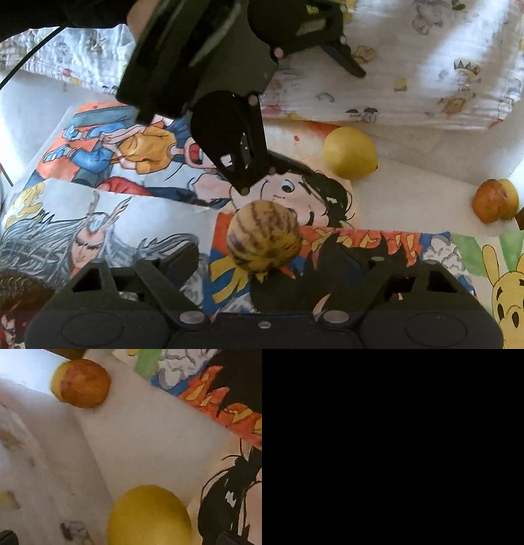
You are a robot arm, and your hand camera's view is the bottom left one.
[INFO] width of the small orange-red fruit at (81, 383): 0.064 m
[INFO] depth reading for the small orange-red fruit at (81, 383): 0.376 m
